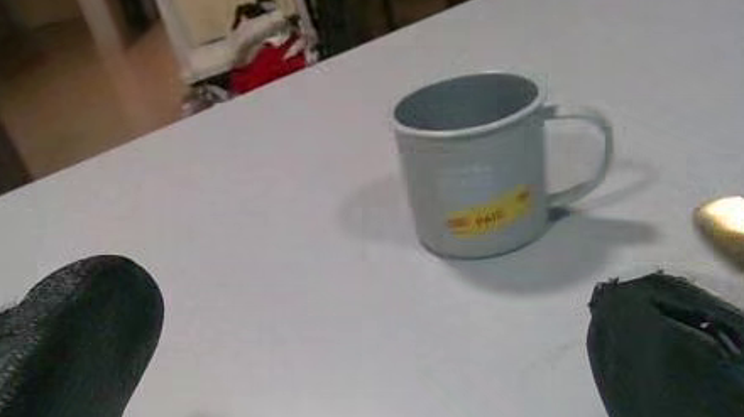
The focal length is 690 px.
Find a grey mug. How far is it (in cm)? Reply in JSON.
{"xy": [475, 164], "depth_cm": 33.8}
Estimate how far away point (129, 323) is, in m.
0.089
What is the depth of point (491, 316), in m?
0.331
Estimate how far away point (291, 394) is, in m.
0.320
